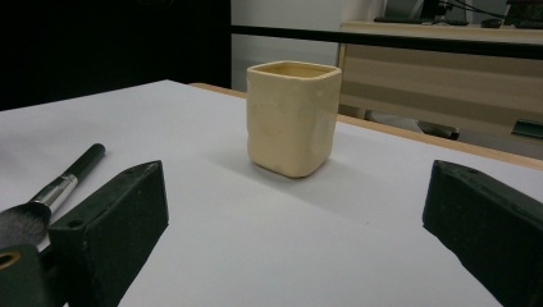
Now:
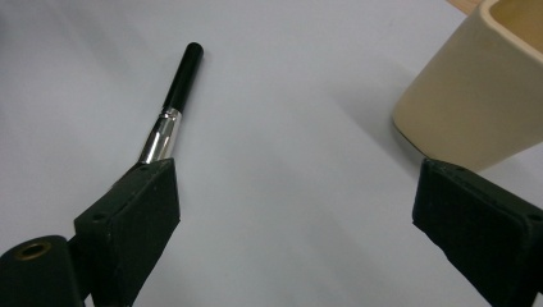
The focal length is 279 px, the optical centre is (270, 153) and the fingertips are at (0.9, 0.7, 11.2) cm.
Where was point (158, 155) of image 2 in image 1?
[49, 198]
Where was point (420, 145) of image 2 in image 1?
[277, 169]
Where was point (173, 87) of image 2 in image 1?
[75, 163]
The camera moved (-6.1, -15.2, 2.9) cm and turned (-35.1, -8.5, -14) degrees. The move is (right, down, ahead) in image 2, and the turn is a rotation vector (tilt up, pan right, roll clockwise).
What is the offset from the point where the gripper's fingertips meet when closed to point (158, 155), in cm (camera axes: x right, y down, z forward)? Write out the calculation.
Match in image 1: (49, 198)
Lens distortion: small
Without the rotation = (49, 198) rotated by (35.1, 8.5, 14) degrees = (100, -33)
Disparity in y = -33 - 155 = -188 px
Pixels from centre = -33 - 153 = -186 px
Depth = (focal length * move down - pixels from centre * move ahead) / disparity = (279 * (-15.2) - (-186) * 2.9) / (-188) = (-4240.8 - (-539.4)) / (-188) = -3701.4 / (-188) = 19.7 cm
Right of the camera = (x - centre x) * depth / focal length = (158 - 270) * 19.7 / 279 = -7.9 cm
Down from the camera = (y - centre y) * depth / focal length = (155 - 153) * 19.7 / 279 = 0.1 cm
Offset = (right, down, depth) - fingertips = (-7.9, 0.1, 19.7) - (0.9, 0.7, 11.2) = (-8.8, -0.6, 8.5) cm
Between the fingers? no
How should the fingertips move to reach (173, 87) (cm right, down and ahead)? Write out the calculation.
Match in image 1: (75, 163)
Lens distortion: small
Without the rotation = (75, 163) rotated by (35.1, 8.5, 14) degrees = (121, -73)
Disparity in y = -73 - 87 = -160 px
Pixels from centre = -73 - 153 = -226 px
Depth = (focal length * move down - pixels from centre * move ahead) / disparity = (279 * (-15.2) - (-226) * 2.9) / (-160) = (-4240.8 - (-655.4)) / (-160) = -3585.4 / (-160) = 22.4 cm
Right of the camera = (x - centre x) * depth / focal length = (173 - 270) * 22.4 / 279 = -7.8 cm
Down from the camera = (y - centre y) * depth / focal length = (87 - 153) * 22.4 / 279 = -5.3 cm
Offset = (right, down, depth) - fingertips = (-7.8, -5.3, 22.4) - (0.9, 0.7, 11.2) = (-8.7, -6.0, 11.2) cm
Between the fingers? no
